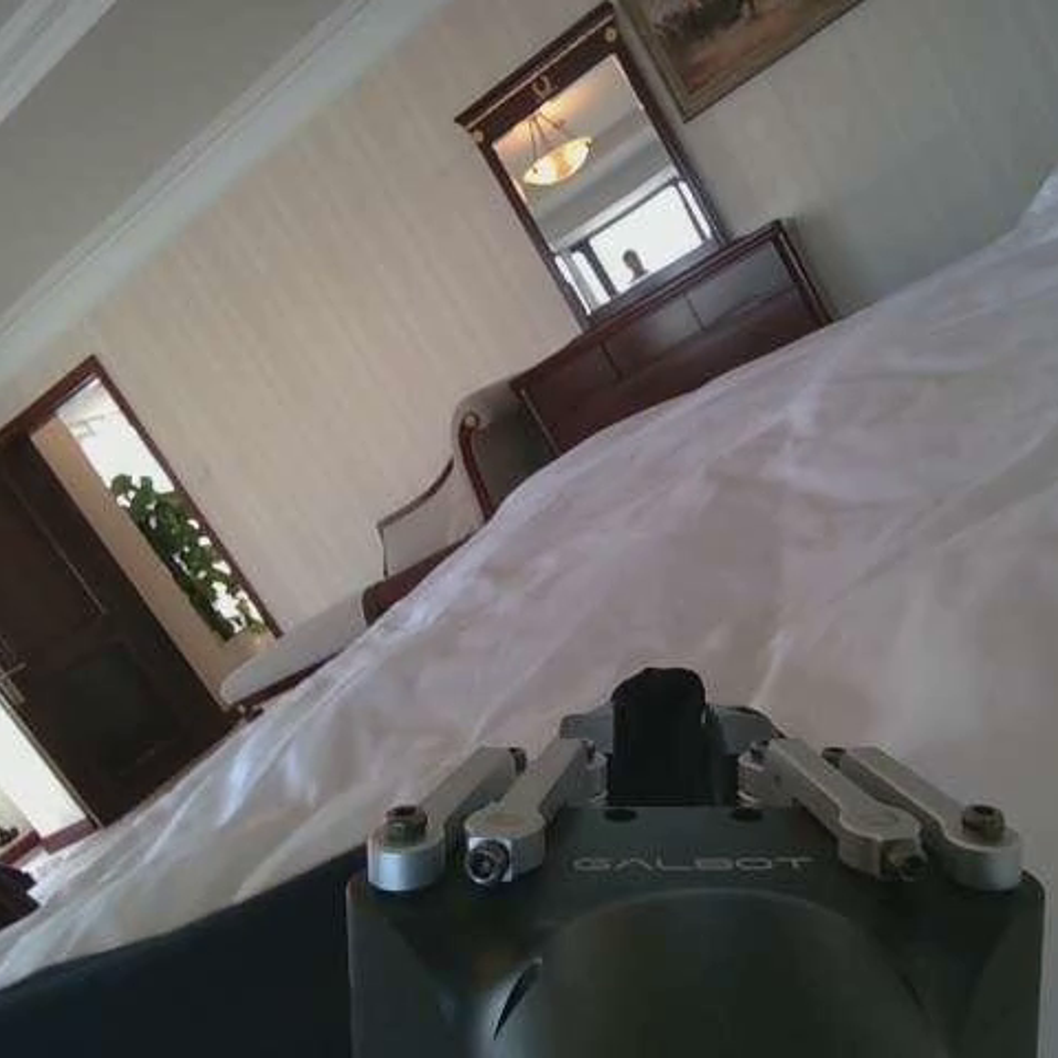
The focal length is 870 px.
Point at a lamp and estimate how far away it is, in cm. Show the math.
Position in the image: (558, 164)
Opposite edges: (530, 148), (589, 152)
Apparent span = √((589 − 530)² + (152 − 148)²) = 59 px
True span ≈ 24.2 cm
Distance = focal length × true span ÷ apparent span = 870 × 24.2 ÷ 59 = 356.8 cm
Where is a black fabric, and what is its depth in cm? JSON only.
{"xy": [250, 979], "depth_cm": 34.2}
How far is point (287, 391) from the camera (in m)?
4.138
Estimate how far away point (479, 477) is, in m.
3.198
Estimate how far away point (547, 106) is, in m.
3.359
